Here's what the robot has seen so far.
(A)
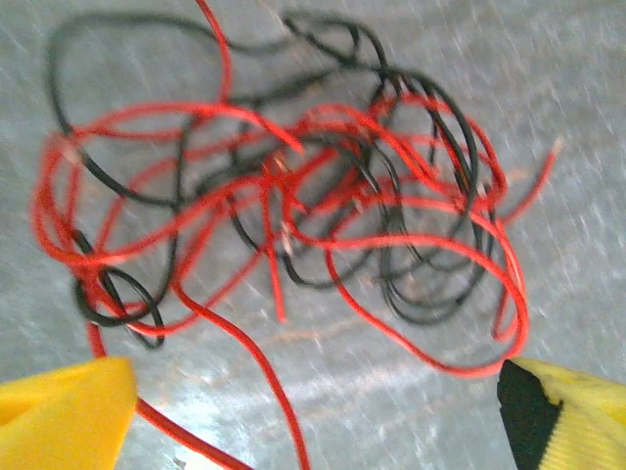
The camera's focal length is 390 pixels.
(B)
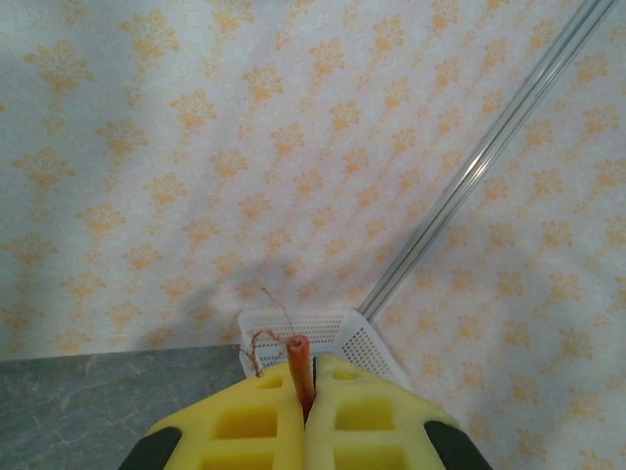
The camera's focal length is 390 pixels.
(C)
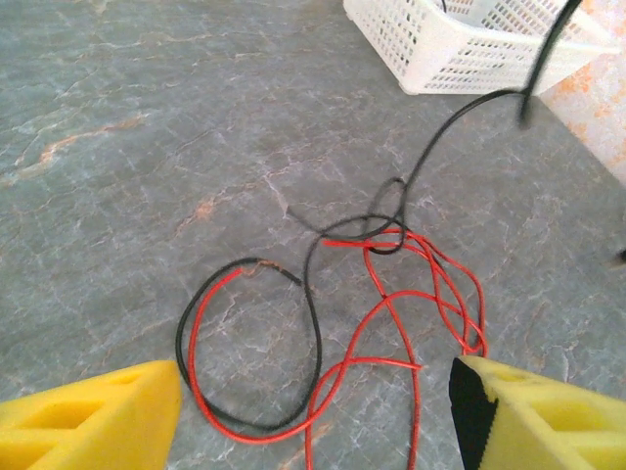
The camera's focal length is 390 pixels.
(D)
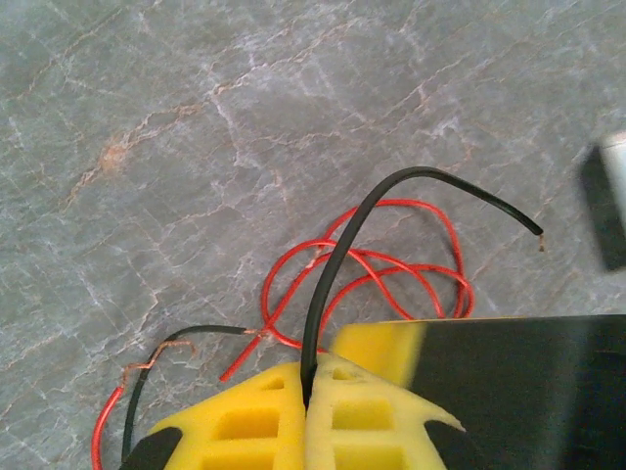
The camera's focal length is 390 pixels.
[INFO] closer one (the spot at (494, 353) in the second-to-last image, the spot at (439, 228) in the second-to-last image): The spot at (494, 353) in the second-to-last image.
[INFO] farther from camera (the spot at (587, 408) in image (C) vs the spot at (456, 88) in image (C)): The spot at (456, 88) in image (C).
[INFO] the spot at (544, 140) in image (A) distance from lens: 23.4 cm.
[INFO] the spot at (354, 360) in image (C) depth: 24.8 cm.
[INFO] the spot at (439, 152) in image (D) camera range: 25.6 cm.
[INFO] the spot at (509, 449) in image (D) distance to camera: 8.0 cm.
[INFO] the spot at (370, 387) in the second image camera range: 7.5 cm.
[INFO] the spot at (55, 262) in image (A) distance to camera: 16.6 cm.
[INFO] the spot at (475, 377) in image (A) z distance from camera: 22.1 cm.
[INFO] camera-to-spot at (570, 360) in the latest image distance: 8.1 cm.
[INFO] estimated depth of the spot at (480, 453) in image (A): 22.3 cm.
